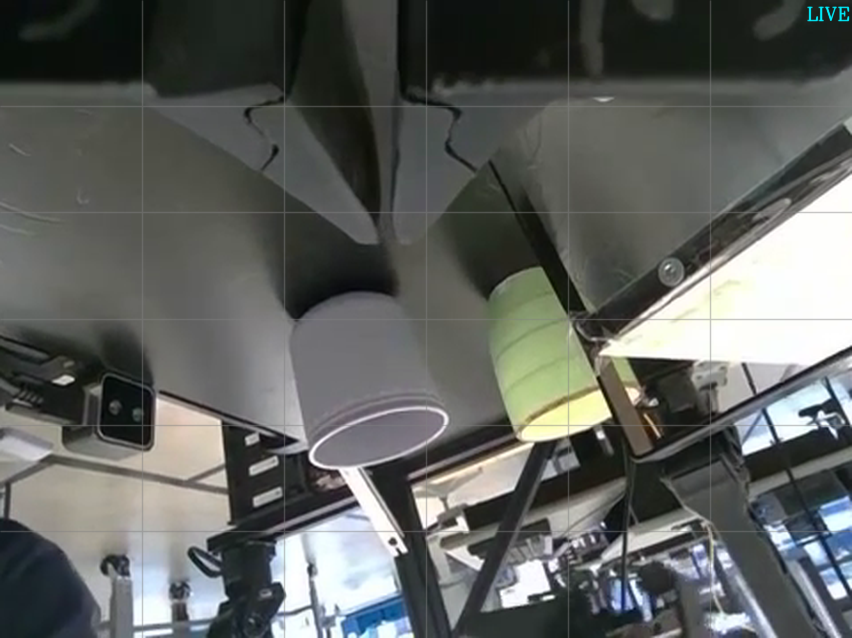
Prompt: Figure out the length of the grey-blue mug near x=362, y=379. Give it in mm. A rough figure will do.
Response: 114 millimetres

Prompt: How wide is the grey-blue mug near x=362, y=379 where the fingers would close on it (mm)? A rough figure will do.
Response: 79 millimetres

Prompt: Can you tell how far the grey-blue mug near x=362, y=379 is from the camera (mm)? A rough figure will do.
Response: 324 millimetres

